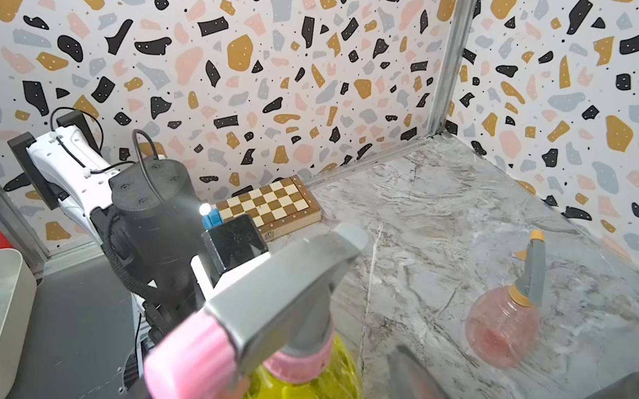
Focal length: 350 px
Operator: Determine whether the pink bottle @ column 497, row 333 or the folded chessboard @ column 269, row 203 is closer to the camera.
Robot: the pink bottle
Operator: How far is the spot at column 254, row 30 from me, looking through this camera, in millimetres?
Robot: around 626mm
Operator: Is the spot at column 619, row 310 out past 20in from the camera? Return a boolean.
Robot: true
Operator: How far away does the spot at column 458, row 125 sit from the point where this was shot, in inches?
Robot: around 38.2in
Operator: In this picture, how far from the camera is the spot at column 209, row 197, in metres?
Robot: around 0.797m
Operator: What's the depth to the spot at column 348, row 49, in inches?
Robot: around 29.5in
